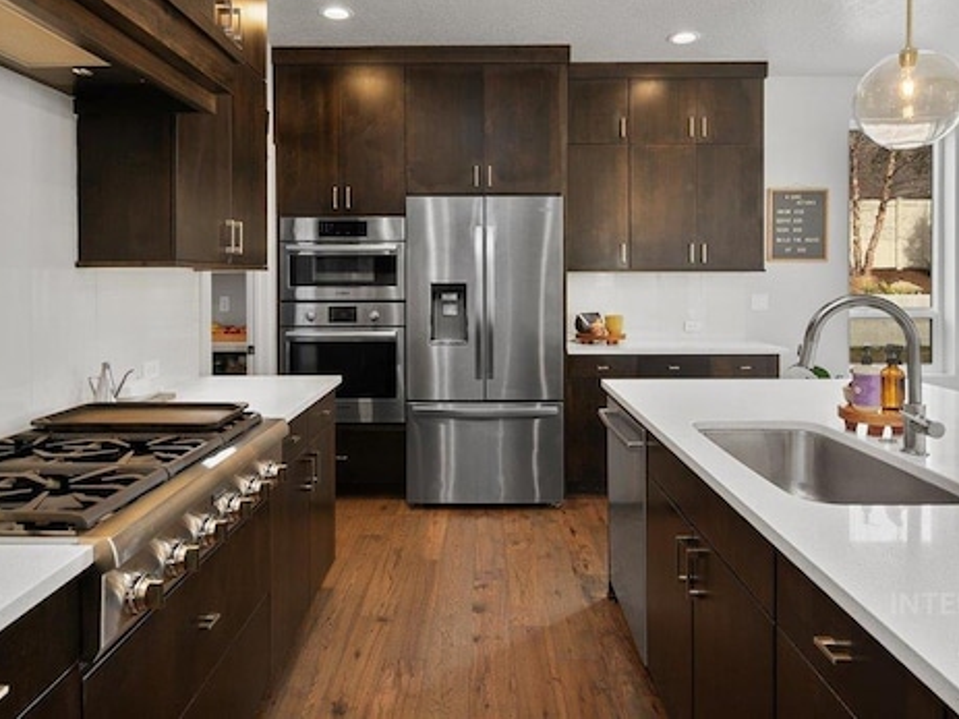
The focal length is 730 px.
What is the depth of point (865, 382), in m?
1.933
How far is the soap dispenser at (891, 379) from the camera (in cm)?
186.8
